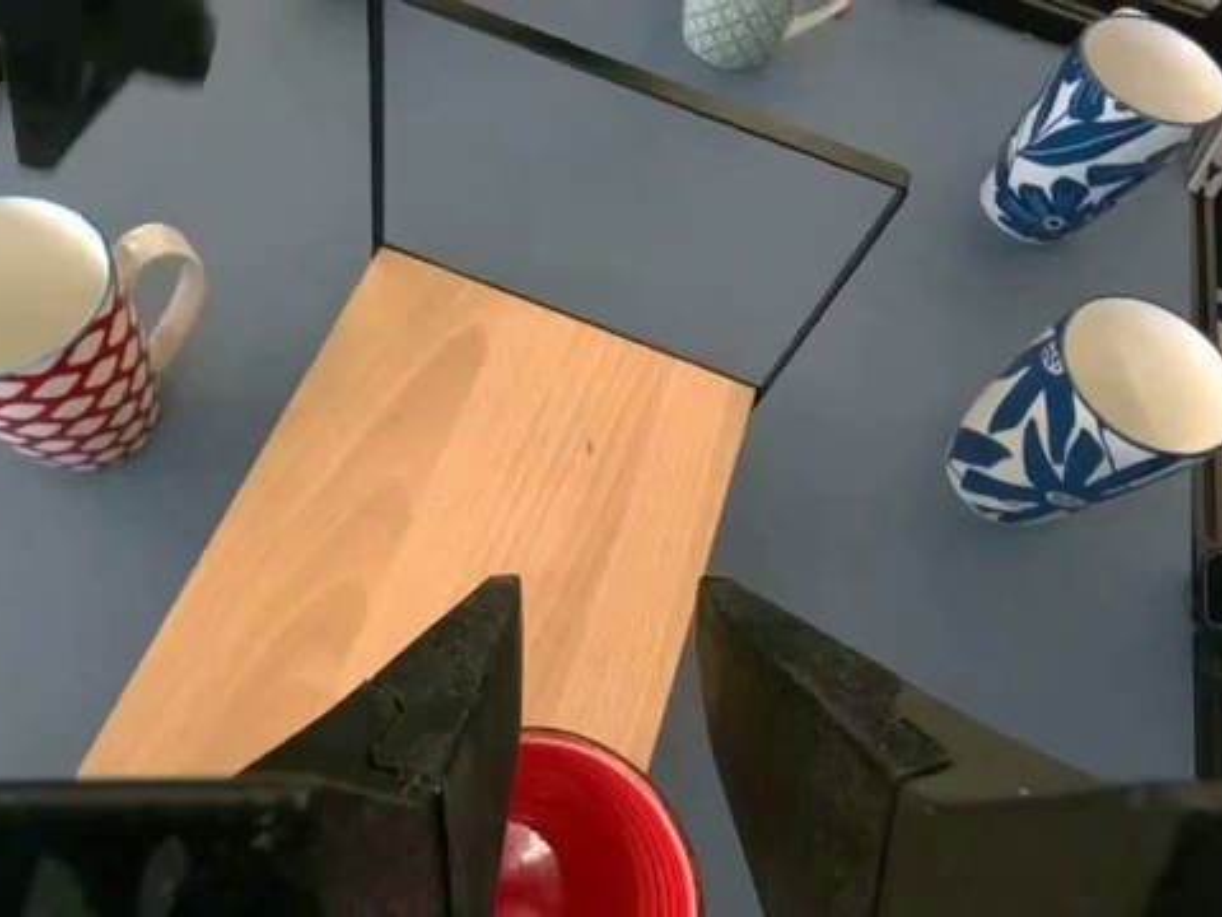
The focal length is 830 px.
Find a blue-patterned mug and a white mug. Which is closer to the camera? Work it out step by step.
Blue-patterned mug: at (1108, 408), depth ≈ 36.1 cm
White mug: at (1, 309), depth ≈ 30.5 cm
Depths: 30.5 < 36.1
Answer: white mug
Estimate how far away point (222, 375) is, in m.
0.410
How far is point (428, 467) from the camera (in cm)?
35.6
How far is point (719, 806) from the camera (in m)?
0.356
